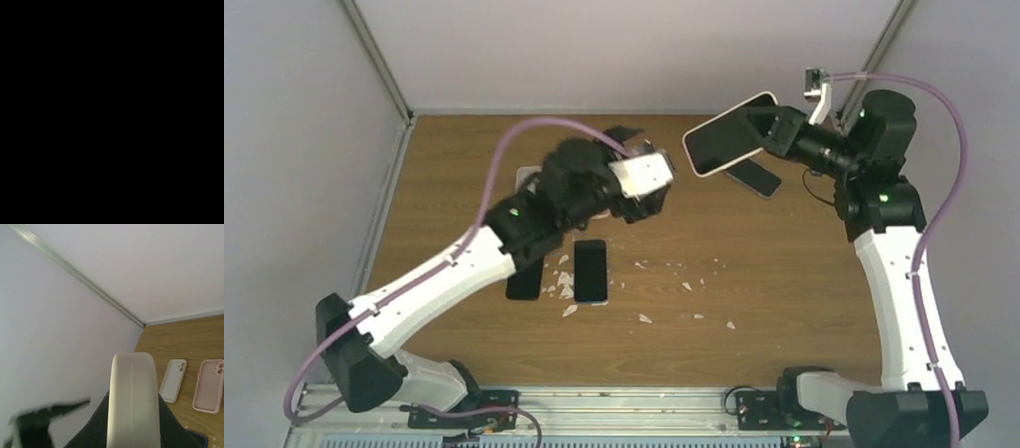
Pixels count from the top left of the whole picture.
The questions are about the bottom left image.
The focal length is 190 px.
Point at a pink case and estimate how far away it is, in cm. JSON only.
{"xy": [210, 385], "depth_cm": 52.6}
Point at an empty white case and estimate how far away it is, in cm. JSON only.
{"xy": [172, 381], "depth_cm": 64.0}
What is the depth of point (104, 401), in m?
0.075
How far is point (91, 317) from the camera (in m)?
0.908
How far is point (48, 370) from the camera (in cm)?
78.6
